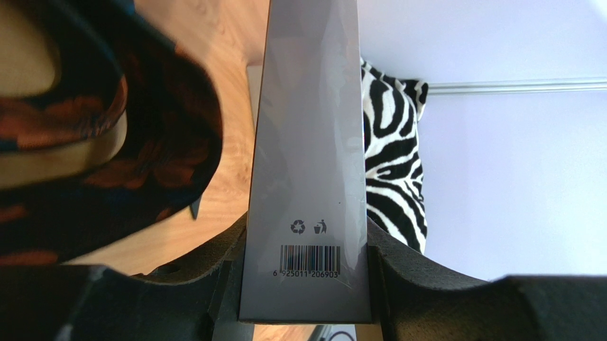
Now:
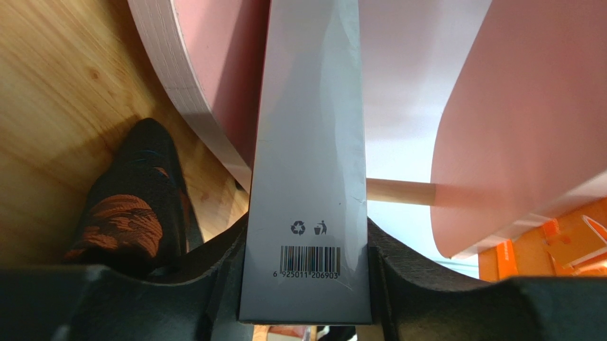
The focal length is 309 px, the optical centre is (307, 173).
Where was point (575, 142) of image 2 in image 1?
out of view
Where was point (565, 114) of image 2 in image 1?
out of view
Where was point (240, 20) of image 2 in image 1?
out of view
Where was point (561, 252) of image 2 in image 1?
out of view
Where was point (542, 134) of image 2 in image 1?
out of view
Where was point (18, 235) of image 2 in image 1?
out of view
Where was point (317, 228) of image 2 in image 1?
moved
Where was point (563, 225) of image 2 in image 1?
out of view
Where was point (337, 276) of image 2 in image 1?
moved
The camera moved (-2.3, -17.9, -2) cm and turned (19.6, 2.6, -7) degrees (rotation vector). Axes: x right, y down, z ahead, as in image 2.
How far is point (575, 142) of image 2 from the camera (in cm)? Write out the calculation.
In image 1: out of view, so can't triangulate
Estimated depth ≈ 13.4 cm
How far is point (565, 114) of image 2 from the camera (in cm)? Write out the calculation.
In image 1: out of view, so can't triangulate
Estimated depth ≈ 14.2 cm
